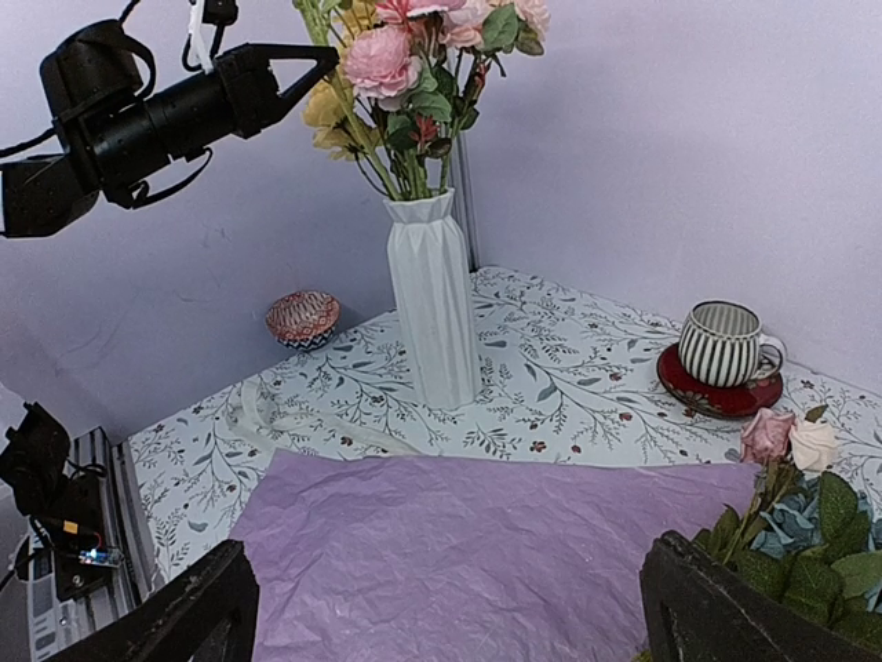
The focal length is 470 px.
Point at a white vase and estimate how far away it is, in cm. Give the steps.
Pixel: (427, 242)
Edges: (396, 308), (470, 296)
Size in pixels = √((470 − 396)² + (308 − 296)²) = 75 px
True size ≈ 7.6 cm
Distance = focal length × true size / size in pixels = 470 × 7.6 / 75 = 47.6 cm
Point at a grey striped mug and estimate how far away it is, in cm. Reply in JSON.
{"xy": [724, 344], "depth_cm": 43.3}
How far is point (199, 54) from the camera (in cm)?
27.0
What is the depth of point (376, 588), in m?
0.33
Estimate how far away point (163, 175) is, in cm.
54.2
